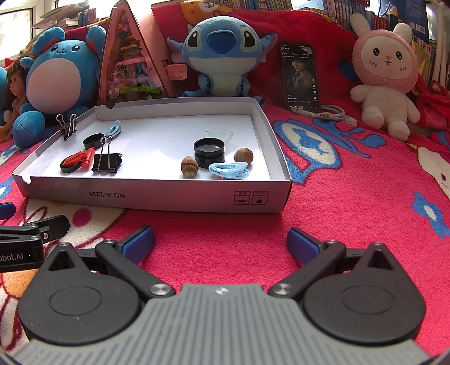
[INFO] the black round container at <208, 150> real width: 3 centimeters
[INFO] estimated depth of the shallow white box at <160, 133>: 29 centimeters
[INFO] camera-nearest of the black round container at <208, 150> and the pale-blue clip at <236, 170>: the pale-blue clip
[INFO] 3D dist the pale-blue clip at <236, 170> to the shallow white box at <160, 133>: 15 centimeters
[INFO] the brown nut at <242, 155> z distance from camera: 22 centimeters
